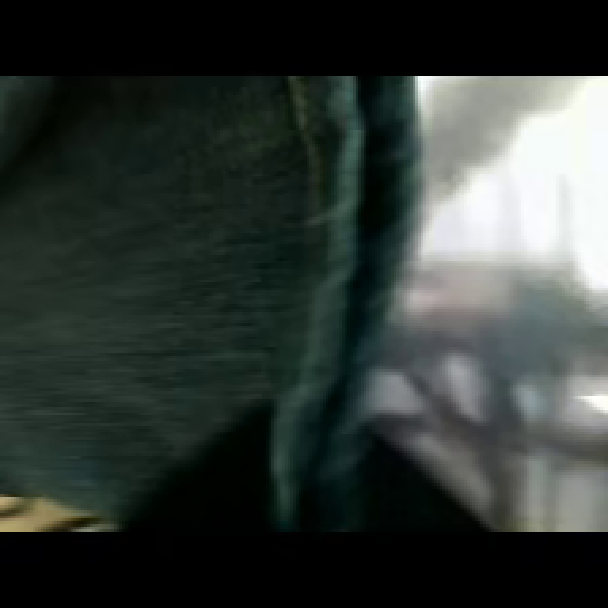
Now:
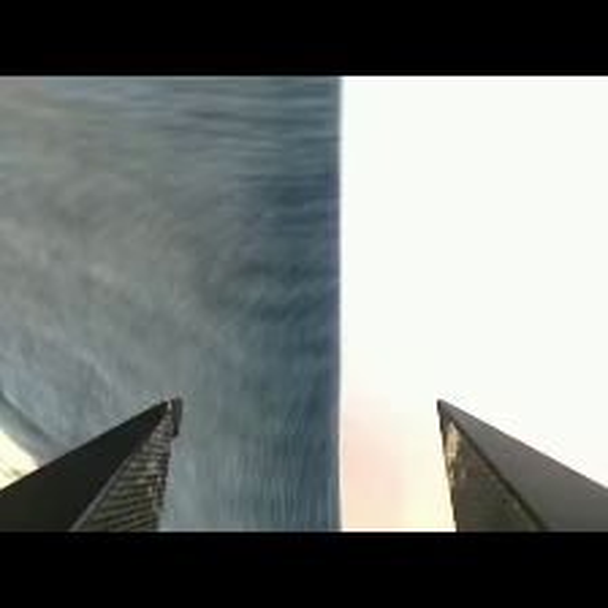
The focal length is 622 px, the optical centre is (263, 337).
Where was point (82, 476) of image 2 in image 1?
on the gripper
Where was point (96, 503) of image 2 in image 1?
on the gripper
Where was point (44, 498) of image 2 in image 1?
on the gripper
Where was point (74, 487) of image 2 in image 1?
on the gripper
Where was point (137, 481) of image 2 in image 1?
on the gripper
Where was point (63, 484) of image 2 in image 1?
on the gripper
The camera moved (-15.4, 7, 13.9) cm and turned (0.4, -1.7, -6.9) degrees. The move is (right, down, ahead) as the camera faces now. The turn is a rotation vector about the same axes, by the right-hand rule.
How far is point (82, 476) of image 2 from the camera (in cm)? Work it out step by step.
In image 1: it moves with the camera, so can't triangulate
Estimated depth: about 12.6 cm
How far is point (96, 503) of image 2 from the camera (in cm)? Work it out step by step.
In image 1: it moves with the camera, so can't triangulate
Estimated depth: about 12.5 cm
